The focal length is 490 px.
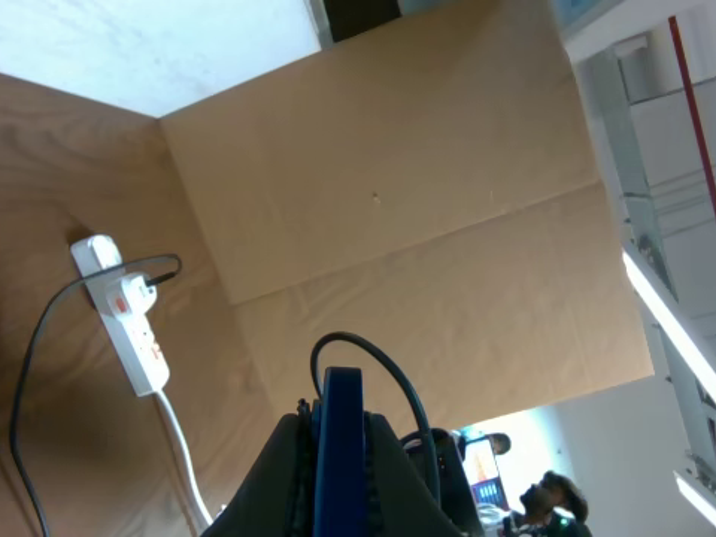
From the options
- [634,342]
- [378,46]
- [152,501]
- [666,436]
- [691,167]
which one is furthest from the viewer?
[666,436]

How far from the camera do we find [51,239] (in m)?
0.527

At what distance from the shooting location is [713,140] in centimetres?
268.4

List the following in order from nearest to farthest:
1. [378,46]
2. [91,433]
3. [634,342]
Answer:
[91,433], [378,46], [634,342]

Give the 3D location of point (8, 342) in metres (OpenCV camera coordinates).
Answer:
(-0.320, 0.068, 0.426)

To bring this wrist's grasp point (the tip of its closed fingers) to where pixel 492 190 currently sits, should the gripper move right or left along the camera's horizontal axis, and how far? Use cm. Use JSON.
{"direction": "right", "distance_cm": 25.8}

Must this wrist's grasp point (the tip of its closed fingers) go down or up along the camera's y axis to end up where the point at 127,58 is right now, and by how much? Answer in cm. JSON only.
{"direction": "up", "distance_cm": 31.4}

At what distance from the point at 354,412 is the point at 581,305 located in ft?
3.179

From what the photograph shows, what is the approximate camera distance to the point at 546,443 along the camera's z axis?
356.8 centimetres

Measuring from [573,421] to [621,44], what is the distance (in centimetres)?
248.7

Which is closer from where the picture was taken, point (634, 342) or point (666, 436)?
point (634, 342)

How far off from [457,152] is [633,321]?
470mm

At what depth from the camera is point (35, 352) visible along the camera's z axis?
0.453m

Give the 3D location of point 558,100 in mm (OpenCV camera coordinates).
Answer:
(360, -302, 883)

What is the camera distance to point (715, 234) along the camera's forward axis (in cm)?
280.8

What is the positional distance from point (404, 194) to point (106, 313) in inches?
22.57

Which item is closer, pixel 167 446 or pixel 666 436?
pixel 167 446

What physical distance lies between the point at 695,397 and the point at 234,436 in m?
3.476

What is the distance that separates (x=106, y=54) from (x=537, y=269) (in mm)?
797

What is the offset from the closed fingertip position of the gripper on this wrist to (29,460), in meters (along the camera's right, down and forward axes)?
(-0.282, 0.134, 0.312)

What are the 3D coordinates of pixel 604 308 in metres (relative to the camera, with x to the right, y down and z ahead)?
(0.474, 0.076, 0.950)

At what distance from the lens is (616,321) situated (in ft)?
3.129

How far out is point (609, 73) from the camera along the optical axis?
293.2cm

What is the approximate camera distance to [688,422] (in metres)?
3.437

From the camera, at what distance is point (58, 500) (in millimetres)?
423

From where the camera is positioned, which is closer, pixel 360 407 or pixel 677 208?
pixel 360 407

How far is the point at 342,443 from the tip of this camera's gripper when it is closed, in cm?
1.8
